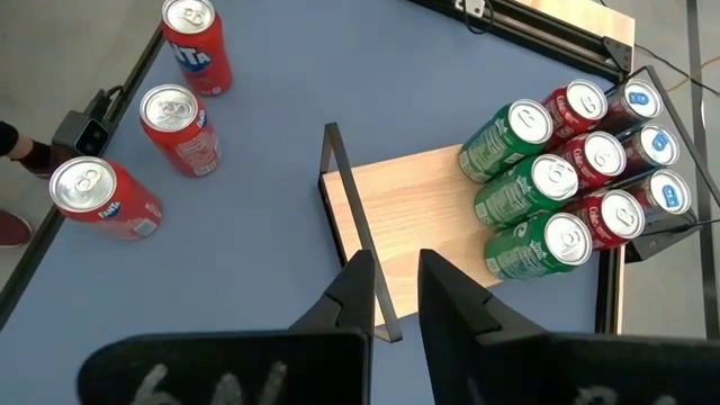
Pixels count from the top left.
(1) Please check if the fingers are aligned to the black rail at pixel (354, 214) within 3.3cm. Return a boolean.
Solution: False
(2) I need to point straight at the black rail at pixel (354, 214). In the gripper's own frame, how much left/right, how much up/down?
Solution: It's 2.0cm left and 6.5cm down.
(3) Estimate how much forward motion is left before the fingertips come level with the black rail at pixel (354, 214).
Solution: I'd say 20.1cm.
